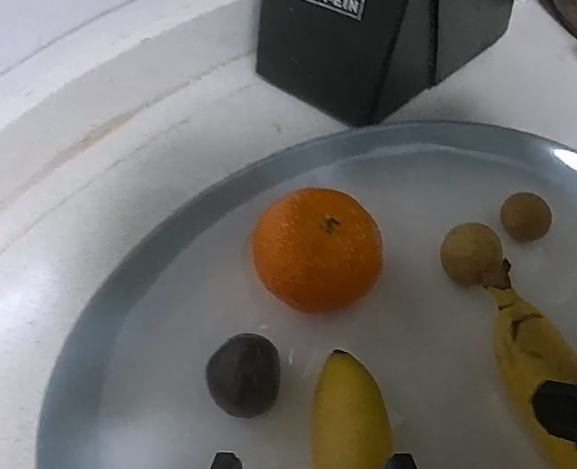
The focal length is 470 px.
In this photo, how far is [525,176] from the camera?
212 mm

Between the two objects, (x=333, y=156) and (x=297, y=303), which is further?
(x=333, y=156)

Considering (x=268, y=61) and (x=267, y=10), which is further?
(x=268, y=61)

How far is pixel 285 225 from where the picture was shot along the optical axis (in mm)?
158

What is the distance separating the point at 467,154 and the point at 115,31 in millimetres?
190

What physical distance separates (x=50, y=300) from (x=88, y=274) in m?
0.022

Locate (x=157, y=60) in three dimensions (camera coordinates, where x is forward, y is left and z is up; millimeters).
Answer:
(244, 73, 101)

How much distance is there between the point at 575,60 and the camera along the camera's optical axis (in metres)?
0.311

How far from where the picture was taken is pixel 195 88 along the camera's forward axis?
0.875ft

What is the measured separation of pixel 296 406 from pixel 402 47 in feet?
0.546

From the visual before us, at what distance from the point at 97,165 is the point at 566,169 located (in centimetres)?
24.3

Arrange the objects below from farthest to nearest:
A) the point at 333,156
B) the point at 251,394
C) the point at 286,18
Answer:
the point at 286,18
the point at 333,156
the point at 251,394

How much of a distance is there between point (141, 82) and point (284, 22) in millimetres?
84

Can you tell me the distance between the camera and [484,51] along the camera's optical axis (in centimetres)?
29.9

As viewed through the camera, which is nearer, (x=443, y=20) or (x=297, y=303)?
(x=297, y=303)

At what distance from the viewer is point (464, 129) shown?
0.698 feet

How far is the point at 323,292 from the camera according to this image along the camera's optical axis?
0.158 m

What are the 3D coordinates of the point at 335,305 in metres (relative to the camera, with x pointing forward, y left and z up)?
(0.163, -0.017, -0.025)

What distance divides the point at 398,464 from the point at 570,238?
6.40 inches

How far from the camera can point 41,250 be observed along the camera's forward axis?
20.8 centimetres

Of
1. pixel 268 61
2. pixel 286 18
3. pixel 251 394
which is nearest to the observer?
pixel 251 394

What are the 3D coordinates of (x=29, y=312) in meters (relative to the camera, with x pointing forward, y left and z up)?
(0.190, 0.120, -0.029)

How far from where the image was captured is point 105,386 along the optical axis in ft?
0.505
